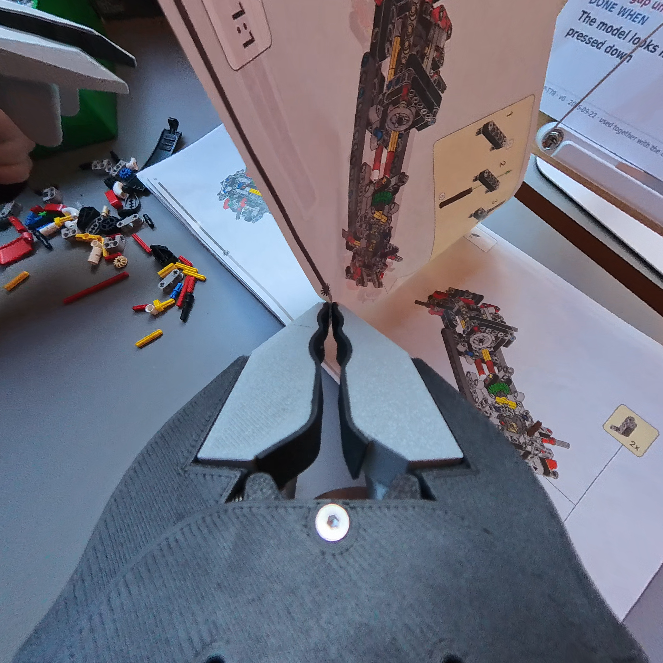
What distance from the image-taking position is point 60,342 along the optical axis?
0.824 ft

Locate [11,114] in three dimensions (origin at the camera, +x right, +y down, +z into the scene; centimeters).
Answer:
(-21.1, -14.3, 18.4)

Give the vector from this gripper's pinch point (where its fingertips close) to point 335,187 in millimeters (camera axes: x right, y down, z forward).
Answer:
(2, -41, -46)

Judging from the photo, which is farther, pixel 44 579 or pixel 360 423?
pixel 44 579

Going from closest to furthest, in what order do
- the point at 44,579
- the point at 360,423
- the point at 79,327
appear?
the point at 360,423
the point at 44,579
the point at 79,327

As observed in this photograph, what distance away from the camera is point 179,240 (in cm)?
27.9

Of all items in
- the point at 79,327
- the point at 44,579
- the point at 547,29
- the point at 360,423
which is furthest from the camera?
the point at 79,327

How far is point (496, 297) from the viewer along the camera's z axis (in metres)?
0.230

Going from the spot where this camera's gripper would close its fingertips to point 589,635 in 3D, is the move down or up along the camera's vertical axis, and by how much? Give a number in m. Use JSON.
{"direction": "down", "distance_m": 0.056}

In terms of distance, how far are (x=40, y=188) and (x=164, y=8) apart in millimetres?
392

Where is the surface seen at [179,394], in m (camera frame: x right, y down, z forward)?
(-0.125, 0.052, 0.228)

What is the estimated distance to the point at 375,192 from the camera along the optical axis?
0.124 meters

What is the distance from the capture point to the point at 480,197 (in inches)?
7.20

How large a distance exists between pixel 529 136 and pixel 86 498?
391 mm

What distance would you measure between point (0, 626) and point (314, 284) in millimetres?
312

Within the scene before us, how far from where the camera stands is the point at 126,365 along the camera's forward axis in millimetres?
240

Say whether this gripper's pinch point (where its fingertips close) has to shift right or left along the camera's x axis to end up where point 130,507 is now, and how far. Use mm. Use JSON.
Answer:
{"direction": "left", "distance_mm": 40}

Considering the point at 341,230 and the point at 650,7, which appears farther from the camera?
the point at 650,7

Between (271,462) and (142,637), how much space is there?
32 mm

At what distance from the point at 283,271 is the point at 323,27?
169 millimetres

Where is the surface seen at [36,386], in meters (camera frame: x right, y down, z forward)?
(-0.254, 0.047, 0.240)

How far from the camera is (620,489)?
0.182 metres

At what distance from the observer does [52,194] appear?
302 millimetres

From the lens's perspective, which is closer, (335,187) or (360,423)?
(360,423)

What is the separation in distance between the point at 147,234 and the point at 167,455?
295 millimetres

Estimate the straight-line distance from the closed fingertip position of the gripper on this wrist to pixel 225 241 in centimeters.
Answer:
16.1

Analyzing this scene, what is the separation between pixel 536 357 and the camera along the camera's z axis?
0.696ft
